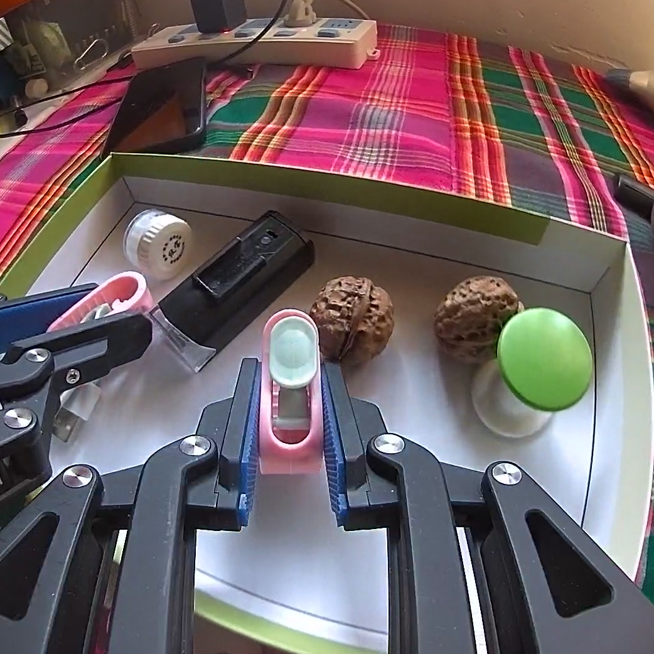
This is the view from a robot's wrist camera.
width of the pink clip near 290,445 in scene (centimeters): 1.7
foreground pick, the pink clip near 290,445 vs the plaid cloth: pink clip
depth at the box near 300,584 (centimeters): 8.9
